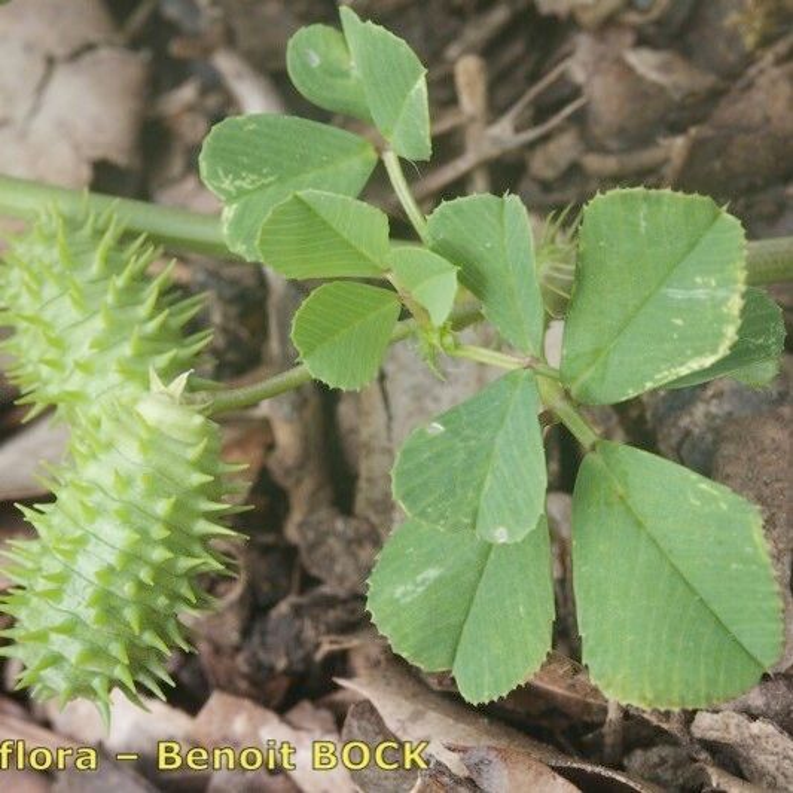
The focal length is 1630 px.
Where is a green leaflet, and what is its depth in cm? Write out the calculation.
Location: (668, 583)
Edge pixels: (615, 444), (716, 700)
Size in the image = sqrt((716 - 615)^2 + (700 - 444)^2) = 275 px
Real size: about 1.5 cm
Depth = focal length * real size / size in the image = 1630 * 1.5 / 275 = 8.9 cm
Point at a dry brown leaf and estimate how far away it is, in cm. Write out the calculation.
Location: (460, 725)
Edge pixels: (338, 680), (653, 790)
Size in the image = sqrt((653 - 338)^2 + (790 - 680)^2) = 334 px
Real size: about 2.2 cm
Depth = focal length * real size / size in the image = 1630 * 2.2 / 334 = 10.7 cm
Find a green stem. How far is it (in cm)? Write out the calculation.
Location: (301, 371)
Edge pixels: (197, 400), (476, 308)
Size in the image = sqrt((476 - 197)^2 + (400 - 308)^2) = 294 px
Real size: about 1.9 cm
Depth = focal length * real size / size in the image = 1630 * 1.9 / 294 = 10.5 cm
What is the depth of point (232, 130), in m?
0.101
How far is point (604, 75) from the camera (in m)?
0.127
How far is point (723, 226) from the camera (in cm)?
8.5
